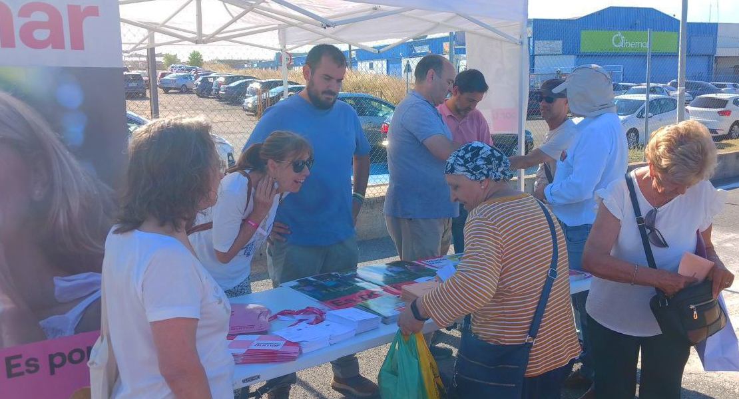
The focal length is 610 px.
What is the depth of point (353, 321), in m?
2.43
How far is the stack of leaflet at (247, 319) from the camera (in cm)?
238.1
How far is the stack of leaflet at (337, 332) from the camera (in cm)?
232.6
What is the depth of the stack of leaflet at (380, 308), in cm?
262.7
